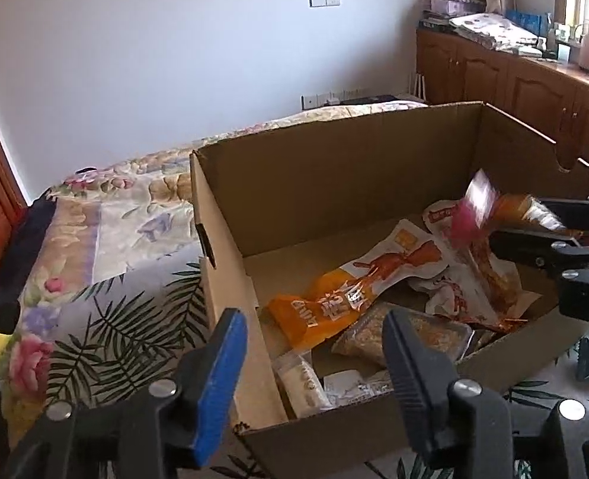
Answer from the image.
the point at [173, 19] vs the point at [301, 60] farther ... point at [301, 60]
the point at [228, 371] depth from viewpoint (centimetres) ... 9.4
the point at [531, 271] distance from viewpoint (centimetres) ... 30.5
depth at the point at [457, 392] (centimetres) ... 6.9
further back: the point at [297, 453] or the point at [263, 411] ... point at [263, 411]
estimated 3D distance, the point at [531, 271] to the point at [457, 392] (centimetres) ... 30.8
